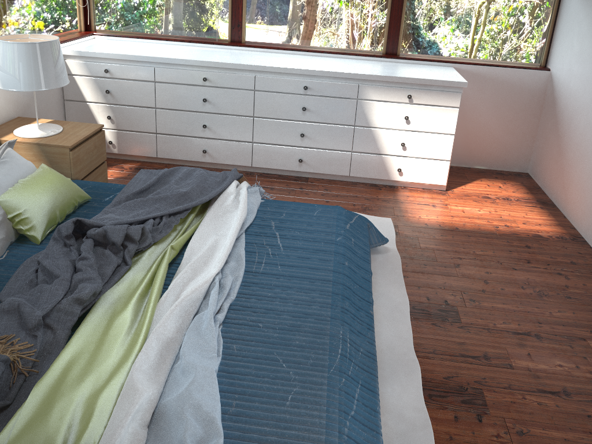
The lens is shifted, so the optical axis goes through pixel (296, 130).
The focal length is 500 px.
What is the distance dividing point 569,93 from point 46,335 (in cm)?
368

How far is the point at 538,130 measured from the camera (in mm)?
4285

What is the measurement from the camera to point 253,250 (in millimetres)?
2432

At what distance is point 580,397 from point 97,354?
6.27 feet

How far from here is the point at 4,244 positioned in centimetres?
228

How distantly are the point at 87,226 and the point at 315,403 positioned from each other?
4.01ft

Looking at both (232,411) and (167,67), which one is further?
(167,67)

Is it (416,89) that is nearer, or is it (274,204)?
(274,204)

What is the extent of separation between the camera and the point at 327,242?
254 centimetres

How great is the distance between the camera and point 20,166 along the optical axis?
2626mm

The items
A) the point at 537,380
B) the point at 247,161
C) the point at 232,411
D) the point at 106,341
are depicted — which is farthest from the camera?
the point at 247,161

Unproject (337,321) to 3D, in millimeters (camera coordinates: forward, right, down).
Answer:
(1991, 163, 753)

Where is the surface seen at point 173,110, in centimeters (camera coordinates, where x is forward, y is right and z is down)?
(395, -96, -15)

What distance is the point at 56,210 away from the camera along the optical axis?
247 centimetres

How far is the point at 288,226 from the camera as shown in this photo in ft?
8.74

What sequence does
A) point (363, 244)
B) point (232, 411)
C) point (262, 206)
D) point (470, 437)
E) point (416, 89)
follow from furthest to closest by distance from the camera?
point (416, 89) → point (262, 206) → point (363, 244) → point (470, 437) → point (232, 411)

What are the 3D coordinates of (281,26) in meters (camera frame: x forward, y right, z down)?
(4.37, -0.12, -0.90)

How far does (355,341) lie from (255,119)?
222 centimetres

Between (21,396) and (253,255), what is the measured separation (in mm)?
1081

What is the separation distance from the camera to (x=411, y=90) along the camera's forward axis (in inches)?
146

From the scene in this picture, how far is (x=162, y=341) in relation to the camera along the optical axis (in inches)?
69.1

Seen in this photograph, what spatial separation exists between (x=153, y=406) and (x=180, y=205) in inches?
46.2

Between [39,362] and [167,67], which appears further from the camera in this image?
[167,67]
